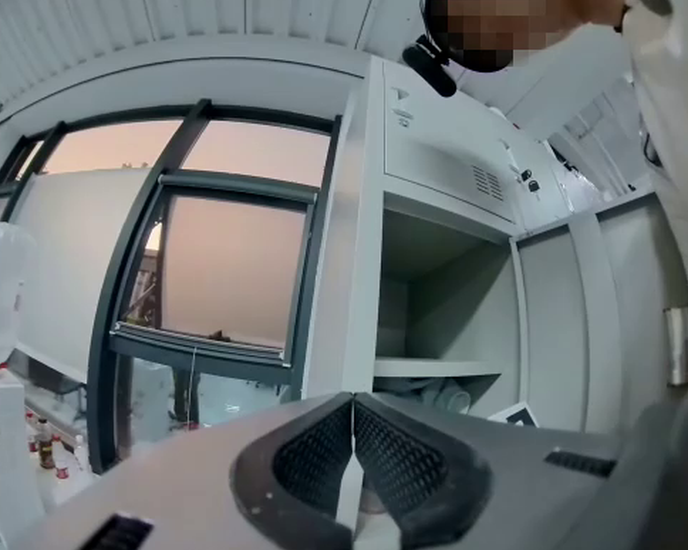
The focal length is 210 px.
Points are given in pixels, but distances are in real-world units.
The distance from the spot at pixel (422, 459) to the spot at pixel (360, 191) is 0.263 metres.
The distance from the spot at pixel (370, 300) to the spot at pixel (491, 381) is 0.296 metres.
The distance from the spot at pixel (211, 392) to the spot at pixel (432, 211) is 1.186 metres.
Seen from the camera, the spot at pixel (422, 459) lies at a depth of 0.056 metres.
